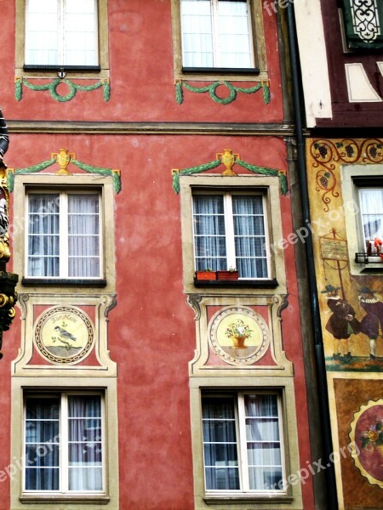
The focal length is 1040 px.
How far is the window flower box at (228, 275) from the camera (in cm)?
1626.6
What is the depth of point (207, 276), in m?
16.266
